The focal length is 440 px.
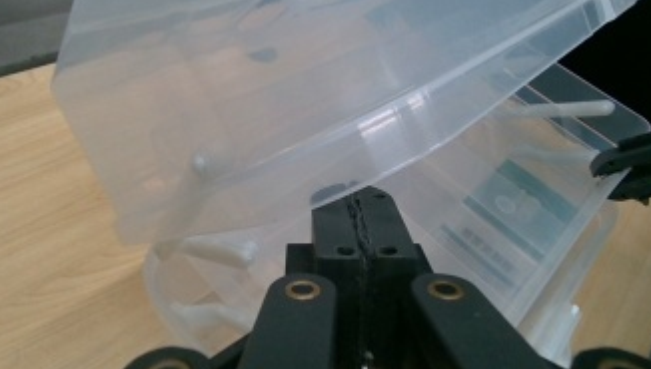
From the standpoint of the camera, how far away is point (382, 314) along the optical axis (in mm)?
82

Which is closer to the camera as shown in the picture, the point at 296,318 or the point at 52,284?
the point at 296,318

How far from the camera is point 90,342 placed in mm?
282

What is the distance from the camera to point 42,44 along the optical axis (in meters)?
1.290

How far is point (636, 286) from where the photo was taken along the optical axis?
44.3 centimetres

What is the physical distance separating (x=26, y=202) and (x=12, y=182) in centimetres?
2.5

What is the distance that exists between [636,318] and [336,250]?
45.4 cm

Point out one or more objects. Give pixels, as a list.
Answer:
- lid (300, 84)

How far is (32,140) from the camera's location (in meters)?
0.374

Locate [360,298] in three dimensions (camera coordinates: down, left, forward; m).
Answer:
(0.022, -0.007, 0.083)

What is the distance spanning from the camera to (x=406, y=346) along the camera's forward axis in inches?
3.13

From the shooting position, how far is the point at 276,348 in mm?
59

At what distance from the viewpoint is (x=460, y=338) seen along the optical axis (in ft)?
0.202

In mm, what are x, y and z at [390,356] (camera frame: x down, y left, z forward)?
(33, -12, 83)

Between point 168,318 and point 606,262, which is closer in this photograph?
point 168,318

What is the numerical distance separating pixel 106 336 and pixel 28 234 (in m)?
0.106
